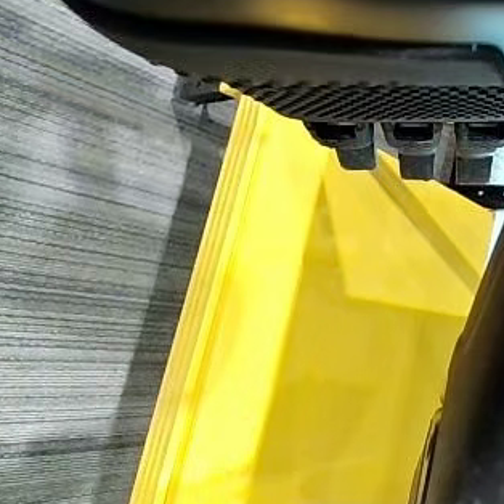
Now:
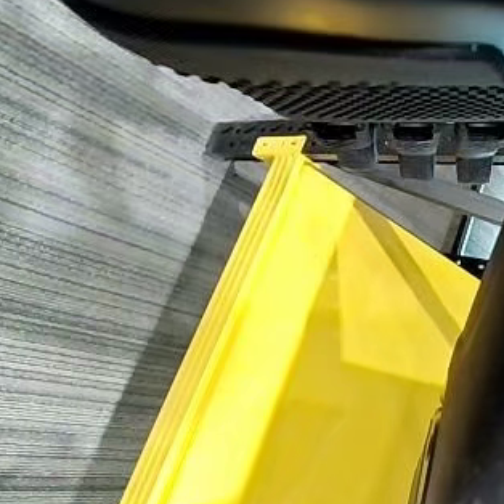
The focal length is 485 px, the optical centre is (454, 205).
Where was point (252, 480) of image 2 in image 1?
[272, 418]
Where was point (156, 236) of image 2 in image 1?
[138, 192]
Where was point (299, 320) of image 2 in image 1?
[295, 259]
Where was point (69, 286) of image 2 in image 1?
[58, 250]
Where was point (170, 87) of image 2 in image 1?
hidden
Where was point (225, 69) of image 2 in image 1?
on the gripper
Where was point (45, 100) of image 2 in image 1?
out of view
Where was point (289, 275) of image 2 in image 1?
[277, 213]
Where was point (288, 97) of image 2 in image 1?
on the gripper
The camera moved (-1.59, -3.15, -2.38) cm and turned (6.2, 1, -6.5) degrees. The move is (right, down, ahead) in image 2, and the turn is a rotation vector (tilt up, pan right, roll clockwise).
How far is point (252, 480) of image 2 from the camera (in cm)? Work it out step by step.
Match in image 1: (272, 418)
Lens distortion: small
With the camera's turn undone = (272, 418) rotated by (-6.2, -1, 6.5) degrees = (225, 461)
Shift in x = 225 - 252 = -27 px
Pixels from centre = 225 - 454 = -229 px
Depth = (focal length · move right - pixels from centre · move ahead) / shift = (485 · (-1.59) - (-229) · (-2.38)) / (-27) = (-771.15 - 545.02) / (-27) = -1316.17 / (-27) = 48.7 cm
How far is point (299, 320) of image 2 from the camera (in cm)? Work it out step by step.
Match in image 1: (295, 259)
Lens distortion: small
With the camera's turn undone = (295, 259) rotated by (-6.2, -1, 6.5) degrees = (275, 294)
Shift in y = 294 - 320 = -26 px
Pixels from centre = 294 - 205 = 89 px
Depth = (focal length · move down - pixels from centre · move ahead) / shift = (485 · (-3.15) - 89 · (-2.38)) / (-26) = (-1527.75 - (-211.82)) / (-26) = -1315.93 / (-26) = 50.6 cm
